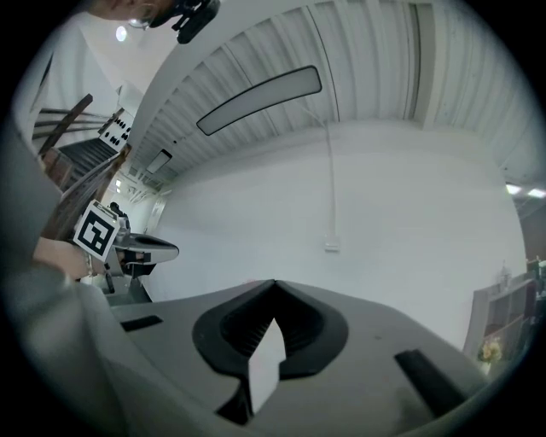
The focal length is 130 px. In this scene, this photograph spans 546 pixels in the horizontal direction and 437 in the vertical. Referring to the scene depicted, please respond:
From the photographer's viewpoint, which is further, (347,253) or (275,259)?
(275,259)

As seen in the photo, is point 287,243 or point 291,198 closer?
point 287,243

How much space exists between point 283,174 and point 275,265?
760 mm

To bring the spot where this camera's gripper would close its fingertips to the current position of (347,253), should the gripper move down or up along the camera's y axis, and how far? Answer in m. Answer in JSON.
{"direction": "down", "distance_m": 0.165}

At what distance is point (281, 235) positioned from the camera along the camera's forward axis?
889 millimetres

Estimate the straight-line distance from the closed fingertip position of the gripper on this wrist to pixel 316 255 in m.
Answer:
0.71

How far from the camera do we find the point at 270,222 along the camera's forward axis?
0.97m

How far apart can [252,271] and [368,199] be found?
0.94 metres

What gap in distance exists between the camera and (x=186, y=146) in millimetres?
1721

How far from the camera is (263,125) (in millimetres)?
1346

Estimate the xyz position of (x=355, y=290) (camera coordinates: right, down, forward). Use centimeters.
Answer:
(44.2, 41.1, 57.6)

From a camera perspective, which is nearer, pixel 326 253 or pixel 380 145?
pixel 326 253

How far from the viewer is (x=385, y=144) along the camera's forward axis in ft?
2.65

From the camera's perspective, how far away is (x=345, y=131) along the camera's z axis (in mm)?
1023

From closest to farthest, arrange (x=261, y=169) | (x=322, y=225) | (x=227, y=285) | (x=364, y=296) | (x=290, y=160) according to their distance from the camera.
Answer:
(x=364, y=296)
(x=322, y=225)
(x=227, y=285)
(x=290, y=160)
(x=261, y=169)

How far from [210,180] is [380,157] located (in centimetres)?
190.9

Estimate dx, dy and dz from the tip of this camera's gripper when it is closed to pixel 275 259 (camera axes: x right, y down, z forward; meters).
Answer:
(0.017, 0.245, 0.729)

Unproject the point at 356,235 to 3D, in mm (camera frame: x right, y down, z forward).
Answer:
(489, 117, 690)

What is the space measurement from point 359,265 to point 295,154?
1046 millimetres

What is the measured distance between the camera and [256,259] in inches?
35.22

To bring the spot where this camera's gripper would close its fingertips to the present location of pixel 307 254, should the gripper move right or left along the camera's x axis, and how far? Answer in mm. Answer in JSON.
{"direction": "right", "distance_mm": 213}

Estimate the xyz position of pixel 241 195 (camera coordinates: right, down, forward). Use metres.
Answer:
(-0.318, -0.192, 1.220)

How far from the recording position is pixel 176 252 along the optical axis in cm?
21.5

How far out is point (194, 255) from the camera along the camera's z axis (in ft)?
3.89

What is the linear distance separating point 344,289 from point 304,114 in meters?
1.57

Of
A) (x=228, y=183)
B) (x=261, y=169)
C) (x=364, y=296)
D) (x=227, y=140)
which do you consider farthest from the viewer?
(x=227, y=140)

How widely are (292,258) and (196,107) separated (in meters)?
1.91
